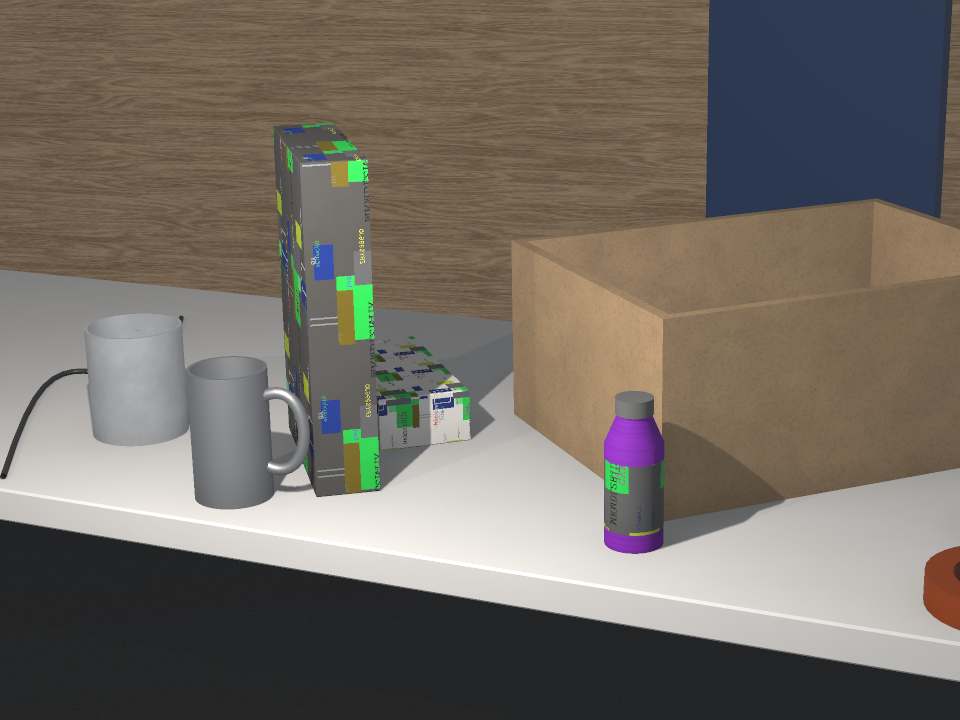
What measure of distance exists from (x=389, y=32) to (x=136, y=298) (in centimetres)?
253.8

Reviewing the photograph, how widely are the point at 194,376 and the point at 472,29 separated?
124.60 inches

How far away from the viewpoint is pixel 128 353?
64.45 inches

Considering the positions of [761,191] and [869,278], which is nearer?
[869,278]

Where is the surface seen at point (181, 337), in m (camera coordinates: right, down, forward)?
(-0.276, -0.021, 1.676)

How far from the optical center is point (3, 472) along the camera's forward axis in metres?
1.59

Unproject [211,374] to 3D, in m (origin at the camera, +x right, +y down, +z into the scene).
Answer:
(-0.227, 0.012, 1.535)

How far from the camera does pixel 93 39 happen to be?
4.79 m

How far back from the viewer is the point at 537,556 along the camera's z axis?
4.597ft

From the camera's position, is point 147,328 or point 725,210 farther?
point 725,210

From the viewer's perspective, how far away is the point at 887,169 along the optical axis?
3692 millimetres

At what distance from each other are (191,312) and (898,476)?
0.90 m

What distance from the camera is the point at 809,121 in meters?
3.73

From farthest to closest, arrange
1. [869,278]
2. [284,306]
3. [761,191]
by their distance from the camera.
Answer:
[761,191]
[869,278]
[284,306]

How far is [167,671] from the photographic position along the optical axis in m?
2.86

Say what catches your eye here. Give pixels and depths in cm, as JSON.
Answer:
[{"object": "box", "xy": [417, 397], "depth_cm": 163.3}]

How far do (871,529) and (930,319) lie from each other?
19.5 centimetres

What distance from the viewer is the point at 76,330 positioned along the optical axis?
203.9 cm
